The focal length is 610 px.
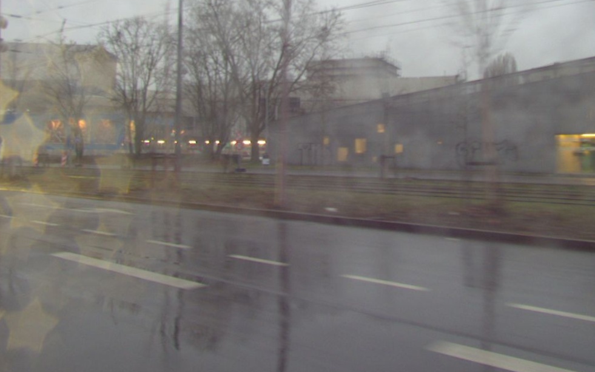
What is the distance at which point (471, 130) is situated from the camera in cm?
4403

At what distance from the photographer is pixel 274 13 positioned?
70.0 meters

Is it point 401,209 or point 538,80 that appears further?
point 538,80

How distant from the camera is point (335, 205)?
14.2 m

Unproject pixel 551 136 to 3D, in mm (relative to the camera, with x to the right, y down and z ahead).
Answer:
(17079, -3214, 39695)

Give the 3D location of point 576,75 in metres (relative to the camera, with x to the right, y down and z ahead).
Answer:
(18.22, -6.97, 38.08)

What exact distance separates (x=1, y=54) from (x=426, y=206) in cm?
2229

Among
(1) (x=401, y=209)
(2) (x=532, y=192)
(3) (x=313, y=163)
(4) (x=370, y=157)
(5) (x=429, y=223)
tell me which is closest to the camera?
(5) (x=429, y=223)

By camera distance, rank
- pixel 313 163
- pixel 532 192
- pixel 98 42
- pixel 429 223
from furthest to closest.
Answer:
pixel 98 42, pixel 313 163, pixel 532 192, pixel 429 223

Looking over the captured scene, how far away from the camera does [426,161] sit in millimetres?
47115

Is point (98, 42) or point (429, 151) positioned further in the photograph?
point (98, 42)

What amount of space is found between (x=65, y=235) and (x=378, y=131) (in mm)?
25188

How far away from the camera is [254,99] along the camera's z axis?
203ft

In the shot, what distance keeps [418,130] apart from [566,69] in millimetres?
12490

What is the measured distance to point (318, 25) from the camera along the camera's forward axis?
72.5 metres

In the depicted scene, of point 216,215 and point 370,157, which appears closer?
point 216,215

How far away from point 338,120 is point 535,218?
43.6 metres

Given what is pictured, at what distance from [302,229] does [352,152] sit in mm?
42069

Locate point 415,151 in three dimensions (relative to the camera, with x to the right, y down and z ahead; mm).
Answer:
(9421, -2657, 47798)

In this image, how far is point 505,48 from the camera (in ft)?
34.3

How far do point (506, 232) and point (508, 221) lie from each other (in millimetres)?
1365

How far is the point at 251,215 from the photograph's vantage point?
41.4 ft

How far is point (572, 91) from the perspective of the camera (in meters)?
38.4
